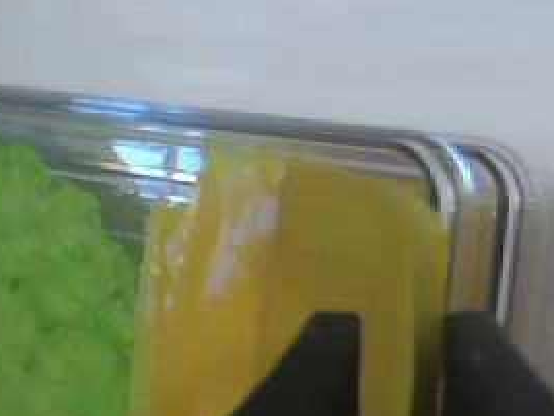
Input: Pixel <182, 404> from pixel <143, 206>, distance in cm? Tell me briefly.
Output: Straight-line distance, pixel <182, 404> to pixel <143, 206>: 4.8 centimetres.
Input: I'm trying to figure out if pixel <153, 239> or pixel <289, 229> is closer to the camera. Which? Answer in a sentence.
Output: Looking at pixel <153, 239> and pixel <289, 229>, what sits nearer the lens is pixel <289, 229>.
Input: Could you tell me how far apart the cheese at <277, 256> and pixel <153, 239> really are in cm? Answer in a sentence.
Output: The Euclidean distance from the cheese at <277, 256> to pixel <153, 239> measures 4.5 centimetres.
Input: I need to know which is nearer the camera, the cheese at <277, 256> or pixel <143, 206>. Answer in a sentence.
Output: Between the cheese at <277, 256> and pixel <143, 206>, the one closer to the camera is the cheese at <277, 256>.
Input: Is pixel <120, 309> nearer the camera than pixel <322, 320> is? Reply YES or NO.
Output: NO
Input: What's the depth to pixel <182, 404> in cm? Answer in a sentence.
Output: Pixel <182, 404> is at a depth of 19.6 centimetres.
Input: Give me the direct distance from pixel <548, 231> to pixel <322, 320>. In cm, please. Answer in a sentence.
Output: Pixel <548, 231> and pixel <322, 320> are 9.3 centimetres apart.
